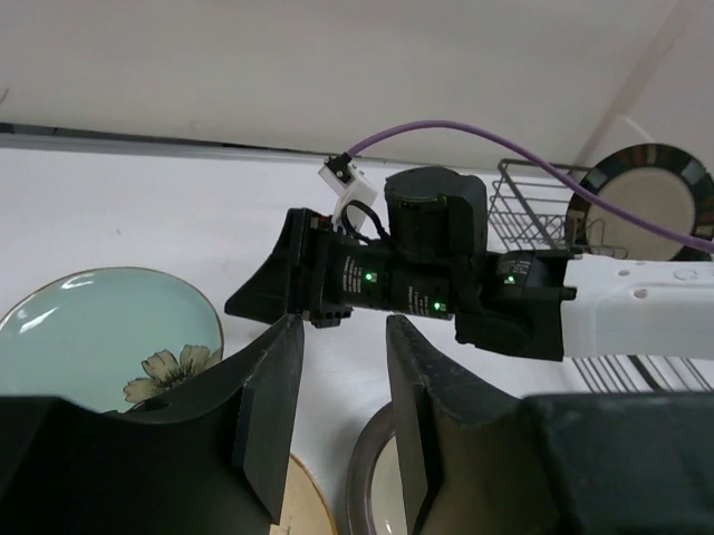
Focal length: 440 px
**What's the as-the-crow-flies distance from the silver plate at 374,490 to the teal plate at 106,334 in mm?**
292

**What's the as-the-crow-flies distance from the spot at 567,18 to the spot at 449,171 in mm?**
583

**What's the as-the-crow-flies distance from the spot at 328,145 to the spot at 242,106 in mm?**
160

